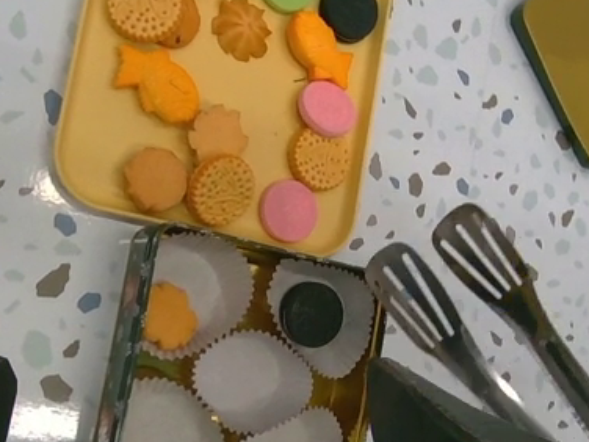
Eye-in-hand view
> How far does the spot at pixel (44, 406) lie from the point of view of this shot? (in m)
0.354 metres
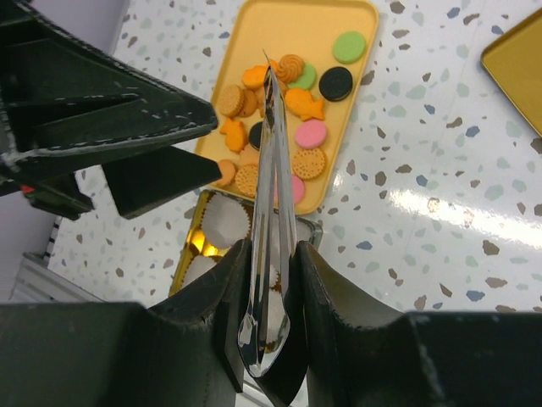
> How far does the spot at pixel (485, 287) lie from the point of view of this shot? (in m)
0.376 metres
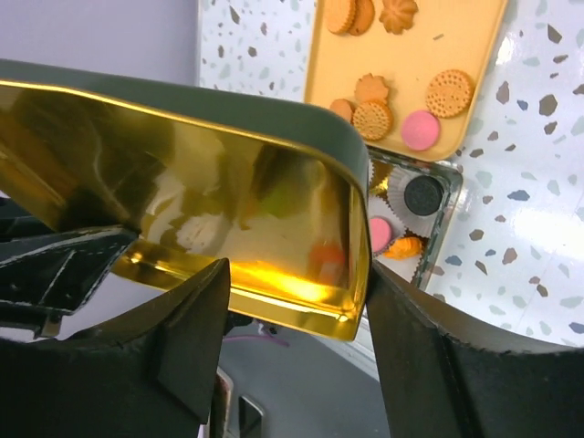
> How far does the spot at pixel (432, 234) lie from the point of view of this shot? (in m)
0.381 metres
